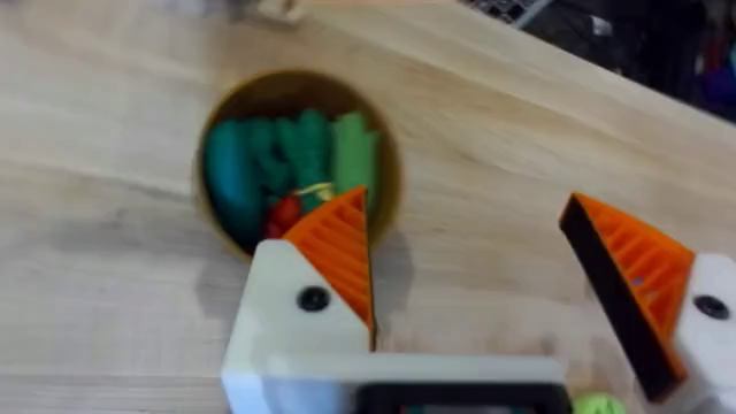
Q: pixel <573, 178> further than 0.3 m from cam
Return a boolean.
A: True
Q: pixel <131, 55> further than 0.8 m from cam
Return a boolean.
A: False
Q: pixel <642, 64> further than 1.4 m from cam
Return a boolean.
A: True
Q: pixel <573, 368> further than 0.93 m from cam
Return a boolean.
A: False
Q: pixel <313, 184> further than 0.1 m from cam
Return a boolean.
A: True
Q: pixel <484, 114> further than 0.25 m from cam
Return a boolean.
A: True
